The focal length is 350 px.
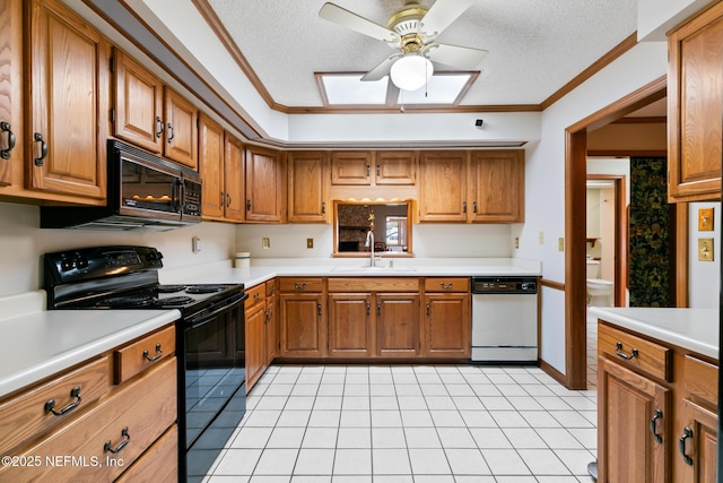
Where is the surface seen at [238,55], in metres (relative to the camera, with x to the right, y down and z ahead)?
(-0.79, -1.20, 2.23)

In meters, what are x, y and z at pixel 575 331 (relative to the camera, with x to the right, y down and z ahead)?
(1.67, 0.71, 2.70)

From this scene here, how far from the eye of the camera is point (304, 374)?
2.98 metres

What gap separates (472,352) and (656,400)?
205 centimetres

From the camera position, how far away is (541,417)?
227 cm

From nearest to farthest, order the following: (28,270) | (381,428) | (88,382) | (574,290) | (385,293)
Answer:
(88,382), (28,270), (381,428), (574,290), (385,293)

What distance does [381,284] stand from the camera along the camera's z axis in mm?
3176

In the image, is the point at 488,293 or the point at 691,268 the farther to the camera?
the point at 488,293

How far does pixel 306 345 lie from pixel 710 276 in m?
2.88

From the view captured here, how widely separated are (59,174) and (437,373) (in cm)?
285

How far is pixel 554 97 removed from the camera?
2953 mm

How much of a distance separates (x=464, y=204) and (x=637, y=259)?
2643mm

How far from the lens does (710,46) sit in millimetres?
1254

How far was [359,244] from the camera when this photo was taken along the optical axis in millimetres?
3812

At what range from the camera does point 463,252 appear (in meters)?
3.80

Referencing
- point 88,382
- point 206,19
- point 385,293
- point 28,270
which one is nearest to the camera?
point 88,382

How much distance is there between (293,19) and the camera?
6.25ft

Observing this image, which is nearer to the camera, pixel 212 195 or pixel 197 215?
pixel 197 215

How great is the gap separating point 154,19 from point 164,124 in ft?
1.89

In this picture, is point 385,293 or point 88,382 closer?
point 88,382

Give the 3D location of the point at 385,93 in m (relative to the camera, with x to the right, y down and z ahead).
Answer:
(0.20, -1.25, 2.91)

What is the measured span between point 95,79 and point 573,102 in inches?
120

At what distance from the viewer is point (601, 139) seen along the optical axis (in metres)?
3.32
